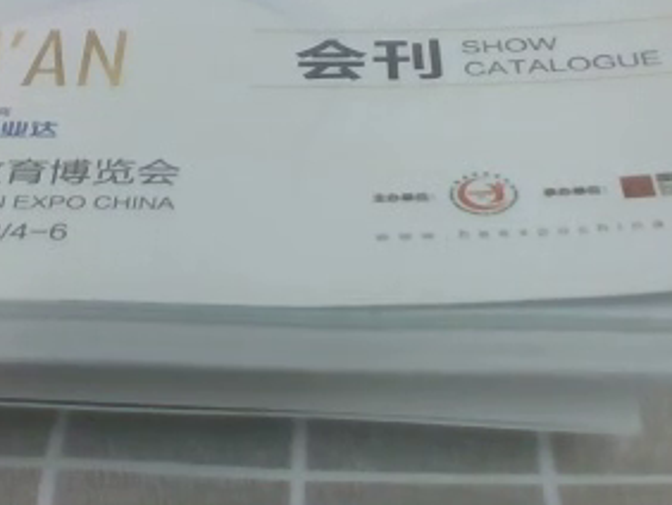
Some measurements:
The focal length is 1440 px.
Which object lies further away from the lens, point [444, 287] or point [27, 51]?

Point [27, 51]

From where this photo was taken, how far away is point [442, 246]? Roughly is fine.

24cm

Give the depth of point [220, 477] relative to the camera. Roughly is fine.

28cm

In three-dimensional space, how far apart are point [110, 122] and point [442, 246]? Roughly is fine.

7cm

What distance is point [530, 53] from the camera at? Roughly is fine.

28cm

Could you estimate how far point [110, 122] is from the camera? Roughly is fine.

26cm

